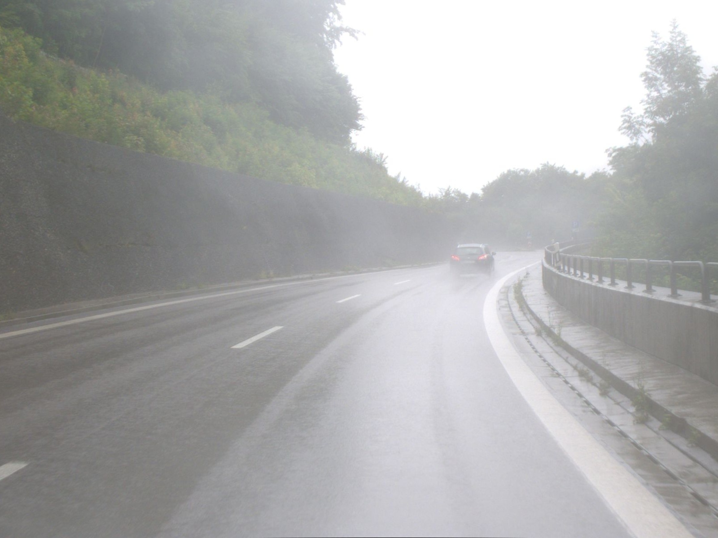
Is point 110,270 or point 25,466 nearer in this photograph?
point 25,466

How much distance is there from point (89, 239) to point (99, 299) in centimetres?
386

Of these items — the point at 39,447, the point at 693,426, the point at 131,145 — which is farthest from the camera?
the point at 131,145

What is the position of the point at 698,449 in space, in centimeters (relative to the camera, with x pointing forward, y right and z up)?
(1128, 250, -132)

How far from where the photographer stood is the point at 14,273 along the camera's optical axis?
30.8m

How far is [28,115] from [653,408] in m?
26.0

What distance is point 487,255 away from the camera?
65.0 metres

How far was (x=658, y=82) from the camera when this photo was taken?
173ft

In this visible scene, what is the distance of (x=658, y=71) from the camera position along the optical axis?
173ft

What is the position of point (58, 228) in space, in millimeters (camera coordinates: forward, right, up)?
(35279, -6882, 926)

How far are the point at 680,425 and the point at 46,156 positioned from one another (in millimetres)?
26677

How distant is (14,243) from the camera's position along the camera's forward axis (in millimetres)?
31420

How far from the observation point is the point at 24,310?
28145mm

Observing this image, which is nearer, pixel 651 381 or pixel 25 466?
pixel 25 466

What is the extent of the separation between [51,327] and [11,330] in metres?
0.94

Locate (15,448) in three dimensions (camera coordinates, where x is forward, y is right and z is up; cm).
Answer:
(1136, -253, -131)

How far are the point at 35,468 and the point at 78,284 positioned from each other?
25227 mm

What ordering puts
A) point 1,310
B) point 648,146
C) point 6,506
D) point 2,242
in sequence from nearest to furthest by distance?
point 6,506 < point 1,310 < point 2,242 < point 648,146

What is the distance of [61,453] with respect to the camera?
11025 mm

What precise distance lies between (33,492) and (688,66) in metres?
47.3

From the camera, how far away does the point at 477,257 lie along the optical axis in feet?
214

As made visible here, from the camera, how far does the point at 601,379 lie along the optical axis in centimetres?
1725
